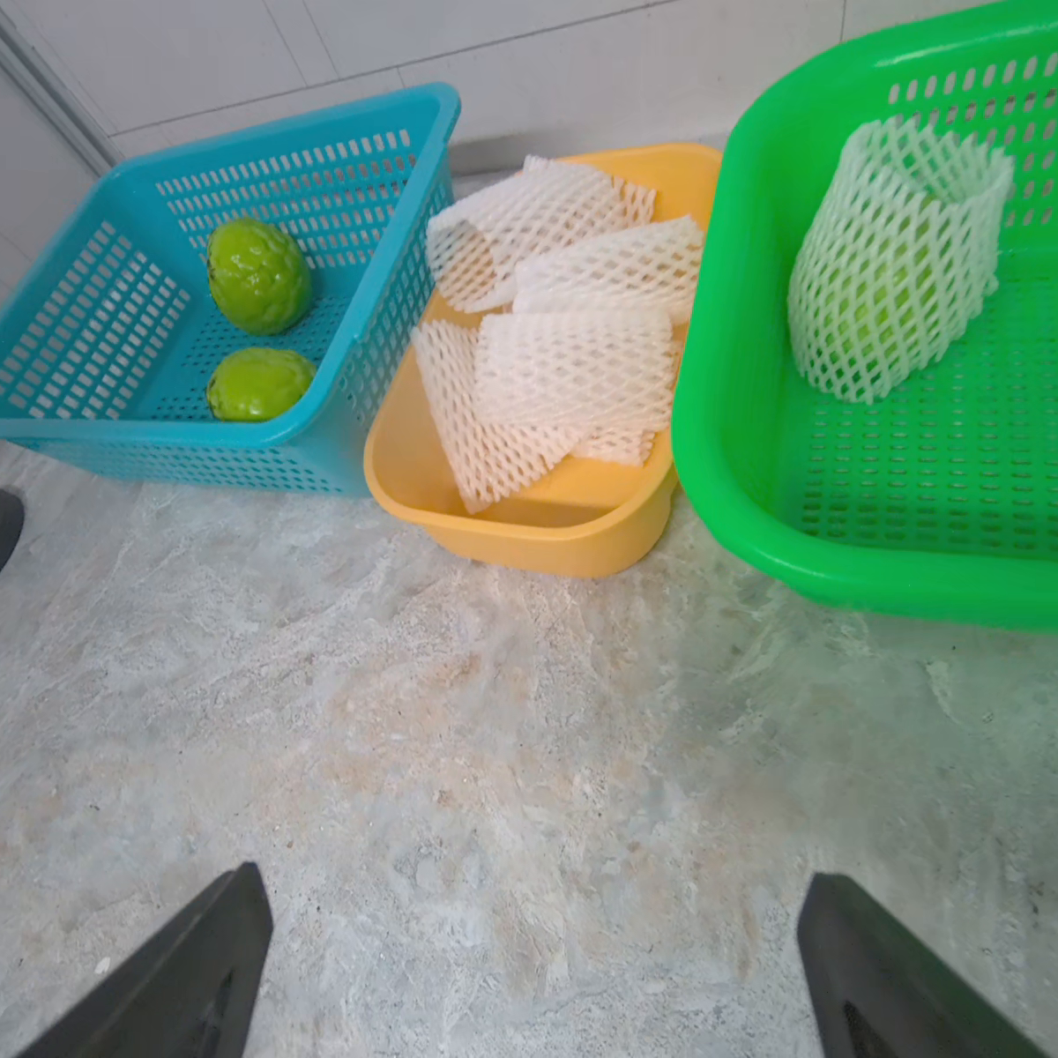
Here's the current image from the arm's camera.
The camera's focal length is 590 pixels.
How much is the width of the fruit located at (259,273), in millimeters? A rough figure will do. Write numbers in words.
Seventy-one millimetres
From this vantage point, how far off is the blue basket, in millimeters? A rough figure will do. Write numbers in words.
Four hundred eighty-two millimetres
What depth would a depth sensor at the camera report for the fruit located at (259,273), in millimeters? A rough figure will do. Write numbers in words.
Four hundred forty-five millimetres
